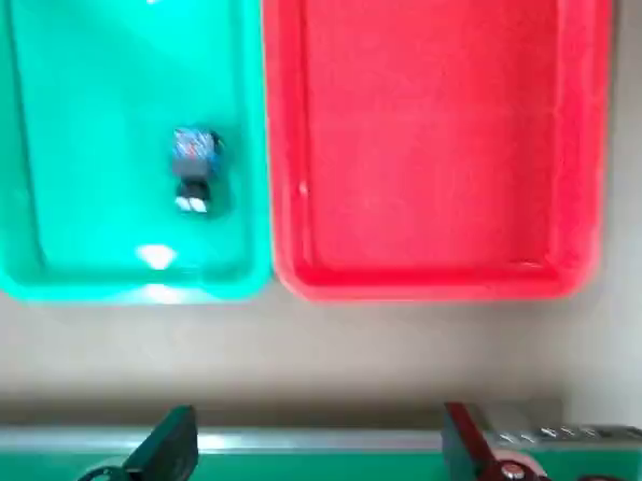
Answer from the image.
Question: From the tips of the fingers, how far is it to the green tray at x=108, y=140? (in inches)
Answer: 13.6

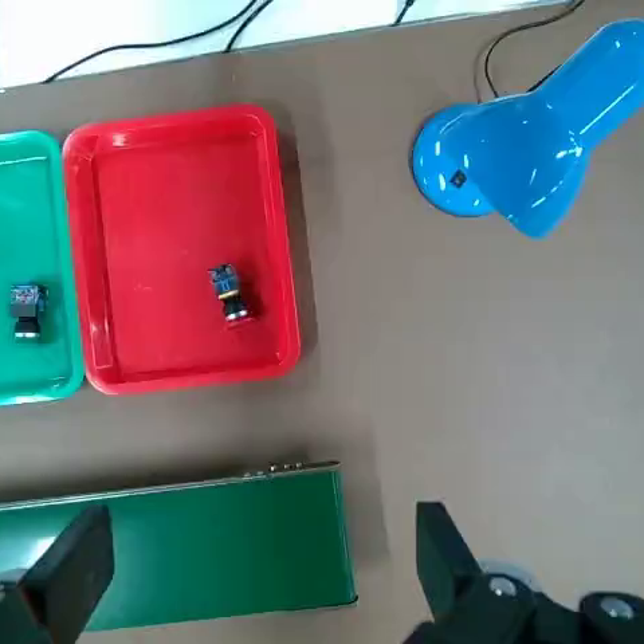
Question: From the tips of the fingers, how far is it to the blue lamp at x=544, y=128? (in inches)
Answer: 12.2

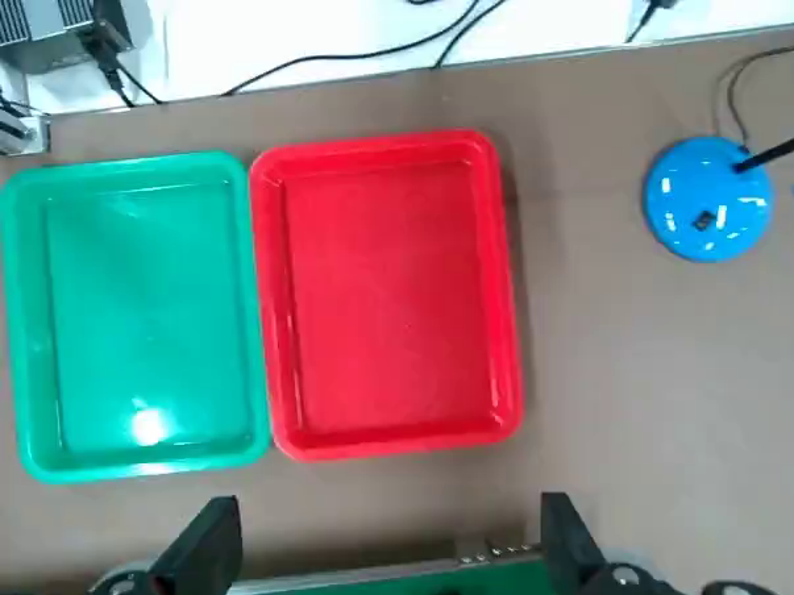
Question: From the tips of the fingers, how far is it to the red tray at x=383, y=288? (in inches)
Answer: 16.3

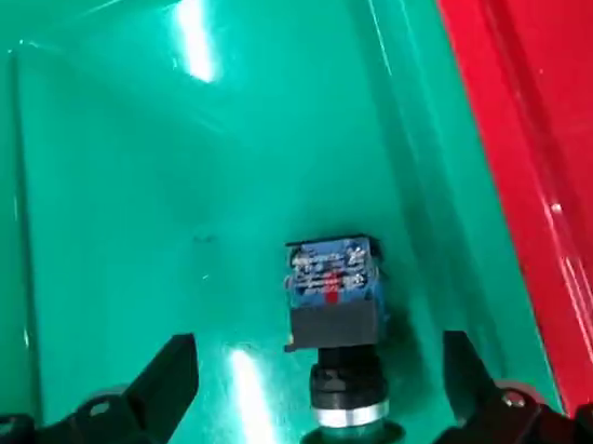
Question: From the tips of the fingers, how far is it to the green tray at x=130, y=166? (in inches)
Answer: 5.5

